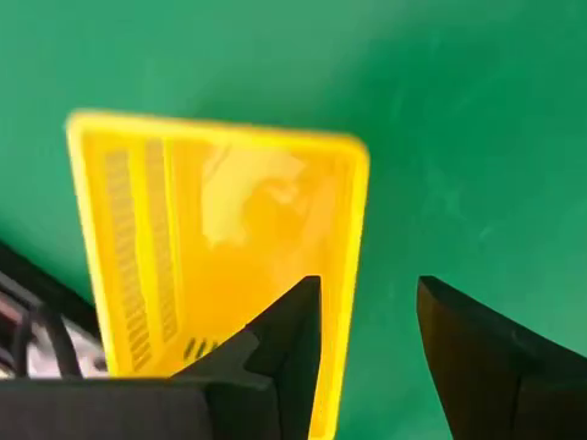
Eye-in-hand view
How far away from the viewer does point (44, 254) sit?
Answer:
25.6 centimetres
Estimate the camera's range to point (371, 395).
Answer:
25.4 centimetres
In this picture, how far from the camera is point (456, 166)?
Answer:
19.3 centimetres
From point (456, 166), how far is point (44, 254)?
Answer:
24.6 centimetres
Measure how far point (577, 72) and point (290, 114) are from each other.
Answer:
13.6 centimetres
